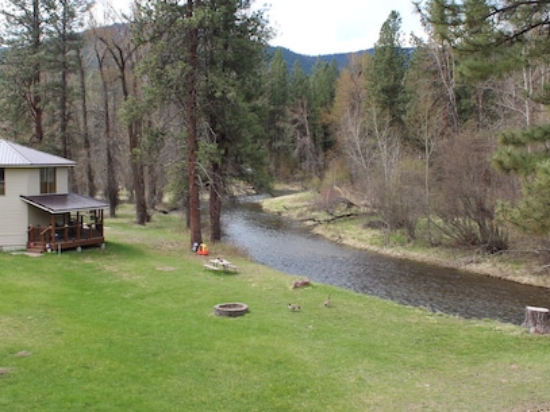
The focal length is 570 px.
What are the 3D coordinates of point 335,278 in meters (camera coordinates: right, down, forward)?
(2.68, 3.21, 25.41)

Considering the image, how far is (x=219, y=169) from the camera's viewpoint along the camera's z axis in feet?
98.9

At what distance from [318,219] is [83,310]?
29418 mm

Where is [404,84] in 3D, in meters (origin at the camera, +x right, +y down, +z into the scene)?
(11.62, -10.93, 50.89)

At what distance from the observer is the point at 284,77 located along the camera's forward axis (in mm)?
77610

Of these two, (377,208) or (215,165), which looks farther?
(377,208)

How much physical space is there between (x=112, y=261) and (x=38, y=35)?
18.8 metres

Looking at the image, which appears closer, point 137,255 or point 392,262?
point 137,255

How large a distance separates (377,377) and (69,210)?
16.5 metres

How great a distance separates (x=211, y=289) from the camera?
1898cm

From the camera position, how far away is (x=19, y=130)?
35.4 m

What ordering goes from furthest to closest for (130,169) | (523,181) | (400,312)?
(130,169), (400,312), (523,181)

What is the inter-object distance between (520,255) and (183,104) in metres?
18.0

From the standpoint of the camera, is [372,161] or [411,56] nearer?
[372,161]

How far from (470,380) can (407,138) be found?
38.9 meters

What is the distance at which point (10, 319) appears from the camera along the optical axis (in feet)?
48.2

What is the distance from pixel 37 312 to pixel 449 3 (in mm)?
12848

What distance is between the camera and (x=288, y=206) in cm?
5302

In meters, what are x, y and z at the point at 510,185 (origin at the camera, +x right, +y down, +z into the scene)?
(11.43, -1.01, 28.02)

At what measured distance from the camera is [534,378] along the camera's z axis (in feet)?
39.1

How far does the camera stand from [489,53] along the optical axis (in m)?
9.59

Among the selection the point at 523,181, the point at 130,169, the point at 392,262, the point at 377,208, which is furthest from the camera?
the point at 130,169

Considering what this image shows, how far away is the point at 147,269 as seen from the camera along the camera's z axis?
22.0m
